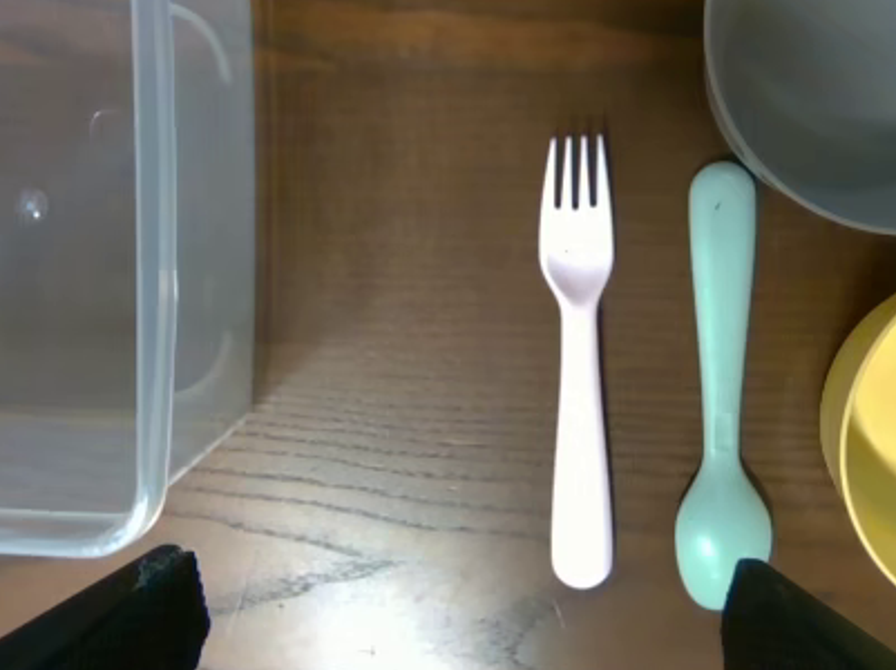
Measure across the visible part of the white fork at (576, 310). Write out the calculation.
Real size ≈ 15.4 cm
Edges: (576, 159), (576, 588)
Size in the image = 588 - 159 = 429 px
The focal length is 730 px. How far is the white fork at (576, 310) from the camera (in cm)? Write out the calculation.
Depth = focal length · real size / size in the image = 730 · 15.4 / 429 = 26.2 cm
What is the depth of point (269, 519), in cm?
28.0
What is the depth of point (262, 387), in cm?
27.3
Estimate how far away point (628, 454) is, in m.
0.265
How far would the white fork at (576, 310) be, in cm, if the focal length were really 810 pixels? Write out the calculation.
Depth = focal length · real size / size in the image = 810 · 15.4 / 429 = 29.1 cm
